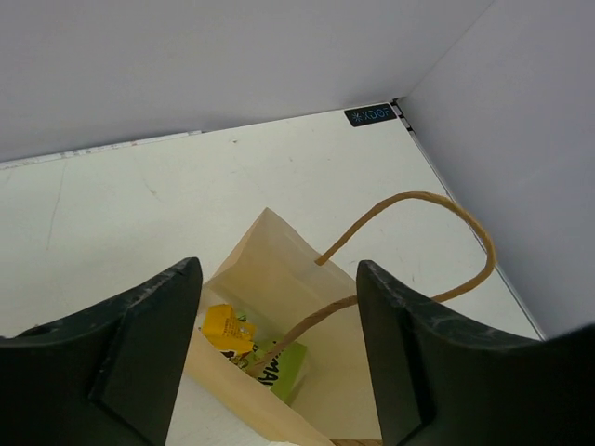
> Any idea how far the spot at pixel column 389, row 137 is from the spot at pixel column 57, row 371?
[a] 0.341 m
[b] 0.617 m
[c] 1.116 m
[b]
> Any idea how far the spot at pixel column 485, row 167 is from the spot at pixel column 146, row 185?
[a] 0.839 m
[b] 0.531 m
[b]
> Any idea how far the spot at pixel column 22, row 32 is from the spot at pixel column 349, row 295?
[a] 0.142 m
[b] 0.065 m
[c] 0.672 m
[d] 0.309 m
[d]
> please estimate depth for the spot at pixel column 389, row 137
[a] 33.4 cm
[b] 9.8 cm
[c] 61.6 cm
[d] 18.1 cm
[c]
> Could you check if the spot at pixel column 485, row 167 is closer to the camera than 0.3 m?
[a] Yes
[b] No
[b]
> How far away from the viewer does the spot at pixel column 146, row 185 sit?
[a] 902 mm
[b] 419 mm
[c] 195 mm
[b]
